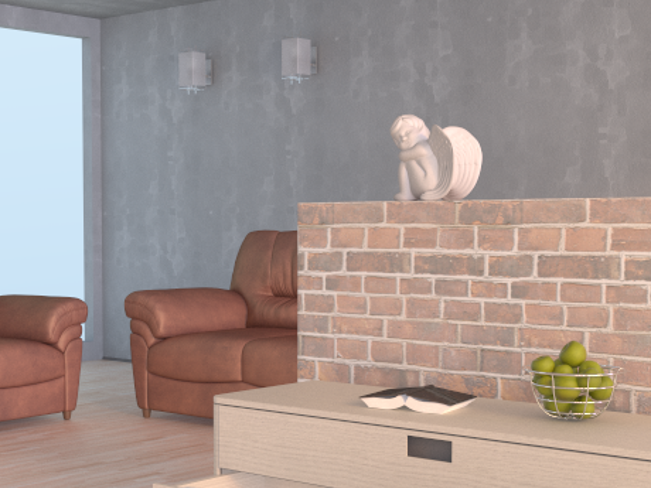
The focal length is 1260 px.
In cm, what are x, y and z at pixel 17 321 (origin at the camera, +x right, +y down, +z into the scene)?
(-157, 40, 628)

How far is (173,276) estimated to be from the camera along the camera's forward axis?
863 cm

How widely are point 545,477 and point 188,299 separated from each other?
14.2 ft

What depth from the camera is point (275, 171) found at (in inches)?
317

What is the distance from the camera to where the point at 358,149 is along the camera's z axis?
7652 millimetres

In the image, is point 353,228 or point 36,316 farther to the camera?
point 36,316

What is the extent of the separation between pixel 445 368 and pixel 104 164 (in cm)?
641

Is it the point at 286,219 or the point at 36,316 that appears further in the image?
the point at 286,219

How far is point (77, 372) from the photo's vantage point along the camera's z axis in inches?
247

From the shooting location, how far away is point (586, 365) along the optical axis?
8.24 ft

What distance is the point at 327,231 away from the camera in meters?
3.19

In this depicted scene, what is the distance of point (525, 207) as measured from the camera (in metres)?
2.85

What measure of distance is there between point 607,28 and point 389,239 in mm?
3980

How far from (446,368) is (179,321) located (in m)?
3.51

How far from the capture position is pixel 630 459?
2.23 m

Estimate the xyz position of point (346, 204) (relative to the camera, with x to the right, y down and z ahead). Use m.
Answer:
(0.05, -0.10, 3.16)

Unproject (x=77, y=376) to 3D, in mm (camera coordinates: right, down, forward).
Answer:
(-1262, 676, 6280)

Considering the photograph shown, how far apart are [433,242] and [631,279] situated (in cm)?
49

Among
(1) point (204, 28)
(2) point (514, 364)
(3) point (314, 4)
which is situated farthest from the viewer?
(1) point (204, 28)

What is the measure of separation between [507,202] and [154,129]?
609 cm

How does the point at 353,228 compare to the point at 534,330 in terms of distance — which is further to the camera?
the point at 353,228

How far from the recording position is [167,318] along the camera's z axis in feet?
20.6

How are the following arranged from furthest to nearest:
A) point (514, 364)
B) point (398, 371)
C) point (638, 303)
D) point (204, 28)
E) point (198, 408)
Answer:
point (204, 28)
point (198, 408)
point (398, 371)
point (514, 364)
point (638, 303)
